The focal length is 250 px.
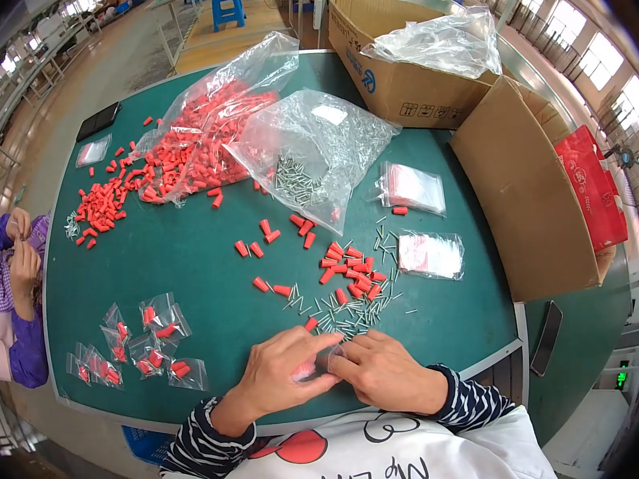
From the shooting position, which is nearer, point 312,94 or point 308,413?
point 308,413

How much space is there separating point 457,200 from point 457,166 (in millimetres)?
80

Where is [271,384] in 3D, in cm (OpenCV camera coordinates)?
(-4.8, 14.9, 21.9)

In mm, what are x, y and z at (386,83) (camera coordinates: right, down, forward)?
(117, -266, 346)

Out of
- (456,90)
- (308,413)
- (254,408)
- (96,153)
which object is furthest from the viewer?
(96,153)

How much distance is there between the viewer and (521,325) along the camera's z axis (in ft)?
1.096

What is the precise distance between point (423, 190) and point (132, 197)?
1.698 feet

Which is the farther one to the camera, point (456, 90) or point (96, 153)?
point (96, 153)

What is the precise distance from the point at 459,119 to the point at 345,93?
253mm

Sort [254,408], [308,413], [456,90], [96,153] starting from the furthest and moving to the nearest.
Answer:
[96,153] > [456,90] > [308,413] > [254,408]

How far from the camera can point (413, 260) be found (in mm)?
345

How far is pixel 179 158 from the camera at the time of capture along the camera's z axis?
0.369 m

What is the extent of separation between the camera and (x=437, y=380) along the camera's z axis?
8.51 inches

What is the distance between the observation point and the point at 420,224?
0.375 m

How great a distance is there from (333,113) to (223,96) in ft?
0.718

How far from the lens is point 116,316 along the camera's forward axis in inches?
11.23

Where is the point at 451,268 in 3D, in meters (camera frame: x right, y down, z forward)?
(0.209, 0.045, 0.348)

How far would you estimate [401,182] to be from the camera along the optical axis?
14.68 inches

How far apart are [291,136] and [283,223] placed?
14.8 cm

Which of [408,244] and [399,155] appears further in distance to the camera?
[399,155]

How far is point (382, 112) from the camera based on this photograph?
1.322 feet

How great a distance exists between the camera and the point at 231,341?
298 mm

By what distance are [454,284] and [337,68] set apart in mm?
544
